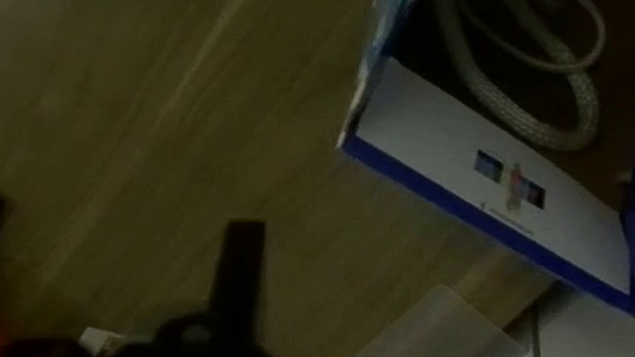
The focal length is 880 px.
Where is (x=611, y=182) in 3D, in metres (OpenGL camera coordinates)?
(0.155, -0.002, -0.466)

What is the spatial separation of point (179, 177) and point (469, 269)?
24.6 centimetres

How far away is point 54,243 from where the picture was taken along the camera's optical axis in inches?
30.08

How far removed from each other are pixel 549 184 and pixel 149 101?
352mm

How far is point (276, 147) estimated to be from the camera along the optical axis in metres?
0.686

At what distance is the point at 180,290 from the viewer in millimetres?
767

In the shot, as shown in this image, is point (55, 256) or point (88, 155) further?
point (55, 256)

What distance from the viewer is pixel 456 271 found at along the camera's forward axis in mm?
714

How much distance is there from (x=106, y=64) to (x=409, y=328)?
0.329 metres

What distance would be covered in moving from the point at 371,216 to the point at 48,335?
331 millimetres

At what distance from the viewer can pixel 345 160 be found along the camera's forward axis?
26.86 inches

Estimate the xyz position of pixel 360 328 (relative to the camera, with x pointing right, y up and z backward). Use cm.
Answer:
(3.7, -12.7, -75.6)

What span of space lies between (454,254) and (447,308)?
51 mm

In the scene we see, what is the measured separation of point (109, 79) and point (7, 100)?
0.091m

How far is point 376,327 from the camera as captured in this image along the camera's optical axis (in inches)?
29.68

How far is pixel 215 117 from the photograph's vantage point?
26.79 inches

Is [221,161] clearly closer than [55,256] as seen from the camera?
Yes

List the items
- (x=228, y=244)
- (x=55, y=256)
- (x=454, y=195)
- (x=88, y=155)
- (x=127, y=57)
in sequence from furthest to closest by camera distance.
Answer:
(x=55, y=256) → (x=88, y=155) → (x=127, y=57) → (x=454, y=195) → (x=228, y=244)

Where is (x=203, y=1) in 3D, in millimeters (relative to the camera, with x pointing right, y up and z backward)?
(-83, 129, -635)

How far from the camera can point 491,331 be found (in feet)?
2.394

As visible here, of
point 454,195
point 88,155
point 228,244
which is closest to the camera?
point 228,244

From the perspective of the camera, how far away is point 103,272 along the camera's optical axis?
0.771 meters

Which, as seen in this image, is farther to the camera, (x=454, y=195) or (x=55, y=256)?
(x=55, y=256)
